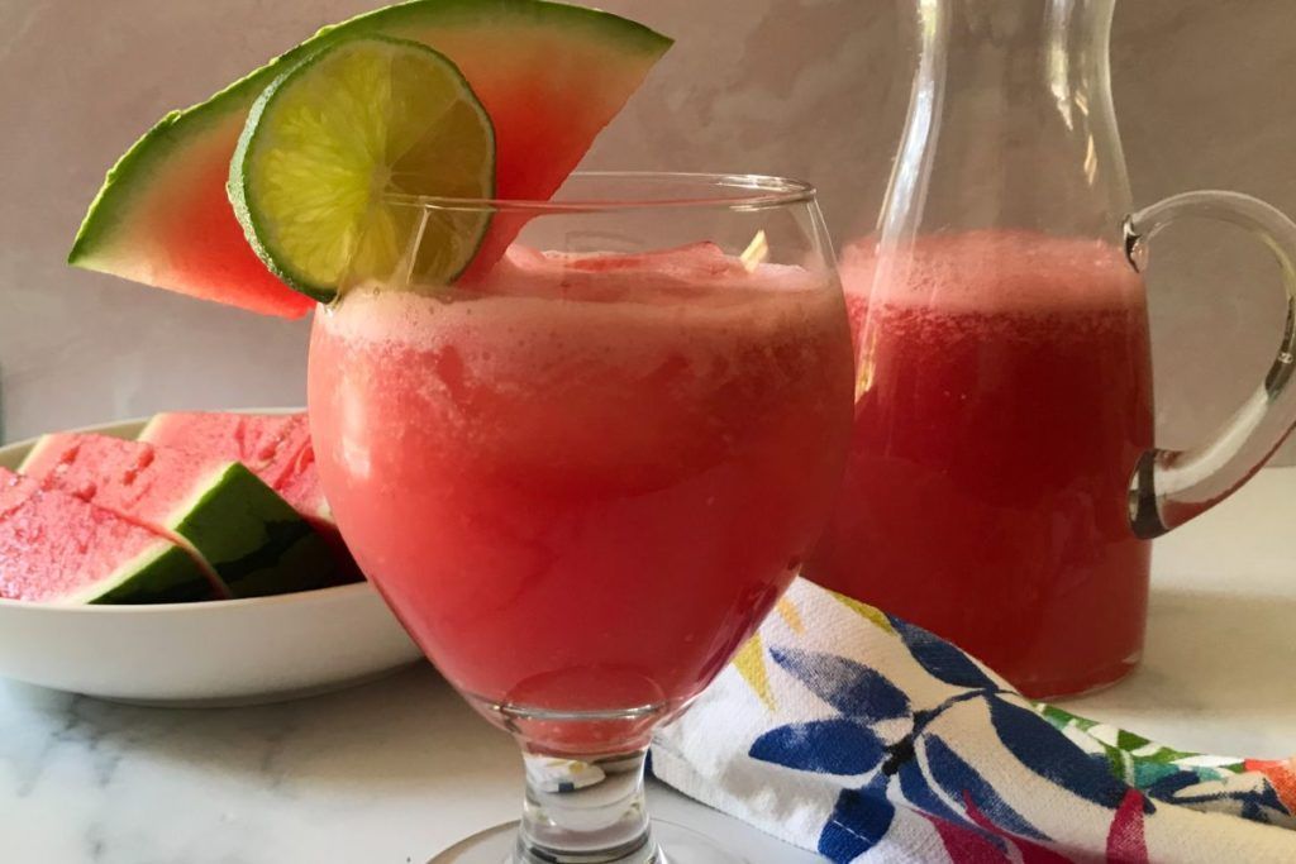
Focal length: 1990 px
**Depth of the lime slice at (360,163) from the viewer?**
38.2 centimetres

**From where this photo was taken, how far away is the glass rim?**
42.7 centimetres

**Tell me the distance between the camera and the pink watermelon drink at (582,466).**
37.1 centimetres

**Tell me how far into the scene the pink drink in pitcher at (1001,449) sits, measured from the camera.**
47.6 centimetres

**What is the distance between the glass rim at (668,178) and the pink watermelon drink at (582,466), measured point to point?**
8.4 centimetres

